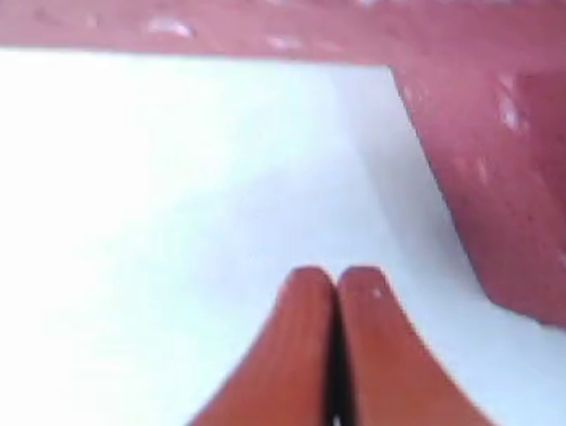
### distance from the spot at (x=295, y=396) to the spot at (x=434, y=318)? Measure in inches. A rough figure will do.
4 in

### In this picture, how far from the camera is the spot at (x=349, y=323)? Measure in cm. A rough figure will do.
10 cm

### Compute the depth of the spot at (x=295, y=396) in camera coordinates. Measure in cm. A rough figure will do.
8 cm

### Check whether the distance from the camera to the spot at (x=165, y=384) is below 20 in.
yep

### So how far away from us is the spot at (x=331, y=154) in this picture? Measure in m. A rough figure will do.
0.17 m

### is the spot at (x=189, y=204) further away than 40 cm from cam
nope

